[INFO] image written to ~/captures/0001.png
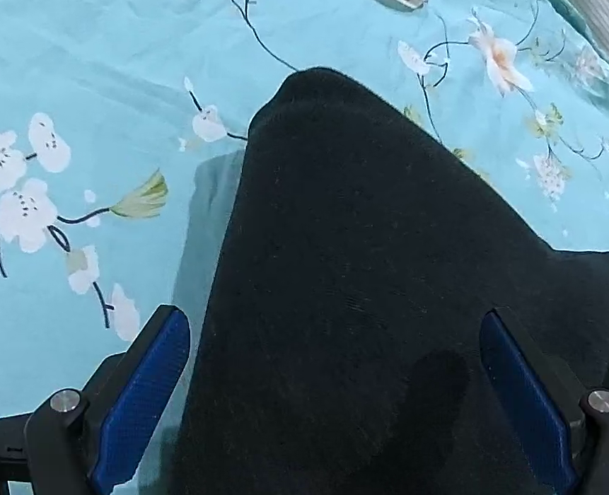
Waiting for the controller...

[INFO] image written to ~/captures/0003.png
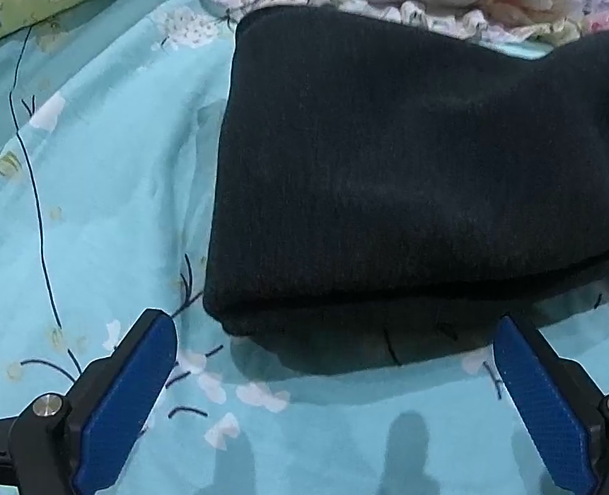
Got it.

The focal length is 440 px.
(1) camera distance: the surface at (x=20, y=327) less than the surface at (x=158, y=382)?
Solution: No.
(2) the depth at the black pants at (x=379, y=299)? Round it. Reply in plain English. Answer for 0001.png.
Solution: Estimated at 13cm.
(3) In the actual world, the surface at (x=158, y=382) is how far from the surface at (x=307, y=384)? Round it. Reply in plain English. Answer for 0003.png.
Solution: They're about 6cm apart.
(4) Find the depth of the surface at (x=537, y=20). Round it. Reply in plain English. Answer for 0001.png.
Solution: The camera is 47cm from the surface at (x=537, y=20).
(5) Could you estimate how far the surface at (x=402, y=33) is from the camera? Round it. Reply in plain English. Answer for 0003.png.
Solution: Roughly 18cm from the viewpoint.
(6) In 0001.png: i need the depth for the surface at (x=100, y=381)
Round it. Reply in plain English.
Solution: I'd say 8cm.
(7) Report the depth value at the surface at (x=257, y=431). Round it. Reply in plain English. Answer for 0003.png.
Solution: About 14cm.
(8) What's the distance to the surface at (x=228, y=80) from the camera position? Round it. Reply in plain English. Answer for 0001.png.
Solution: Approximately 21cm.
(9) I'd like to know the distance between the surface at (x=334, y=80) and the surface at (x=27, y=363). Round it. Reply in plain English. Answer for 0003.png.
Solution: Somewhere around 17cm.
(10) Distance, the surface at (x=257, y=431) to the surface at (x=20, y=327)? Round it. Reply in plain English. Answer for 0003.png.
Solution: Close to 11cm.
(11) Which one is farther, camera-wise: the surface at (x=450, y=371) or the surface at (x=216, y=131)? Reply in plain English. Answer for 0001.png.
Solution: I'd go with the surface at (x=216, y=131).
